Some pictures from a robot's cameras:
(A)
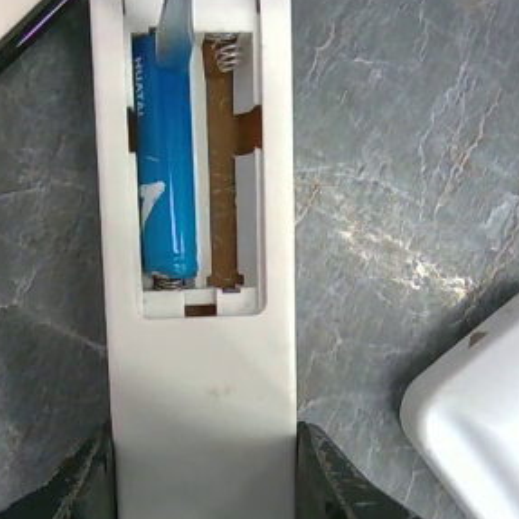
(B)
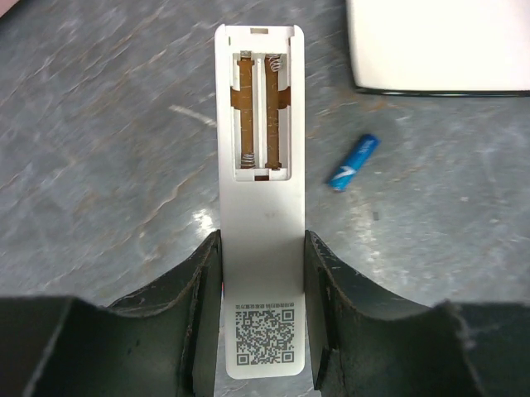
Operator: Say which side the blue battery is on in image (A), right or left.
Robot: left
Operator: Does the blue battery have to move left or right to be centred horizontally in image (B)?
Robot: left
